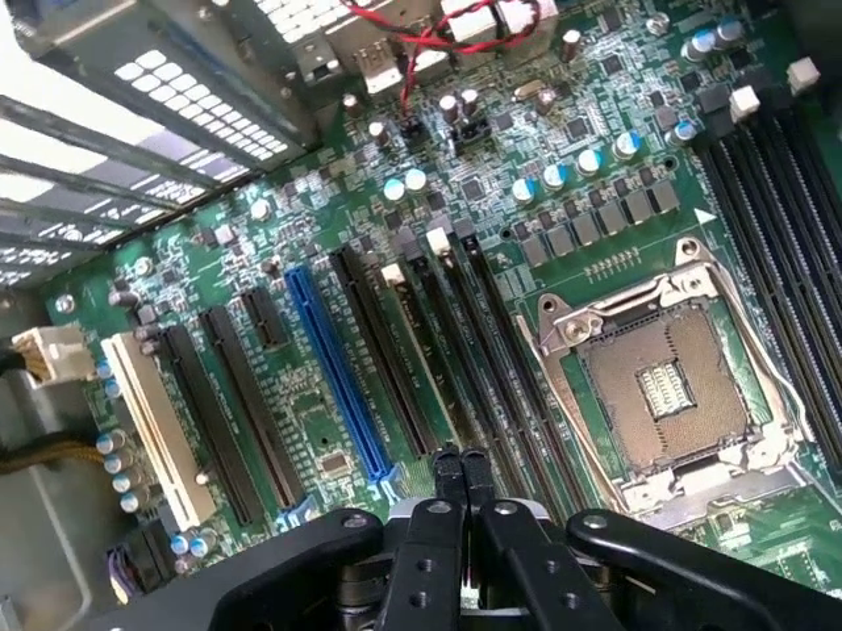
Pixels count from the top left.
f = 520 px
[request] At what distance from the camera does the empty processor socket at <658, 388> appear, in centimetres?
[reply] Approx. 19.9 centimetres.
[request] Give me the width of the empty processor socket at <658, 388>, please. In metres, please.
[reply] Approx. 0.048 metres.
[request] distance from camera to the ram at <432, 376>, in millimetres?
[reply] Approx. 202 millimetres.
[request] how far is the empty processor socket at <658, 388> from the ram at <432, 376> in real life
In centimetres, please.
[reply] Approx. 8.8 centimetres.
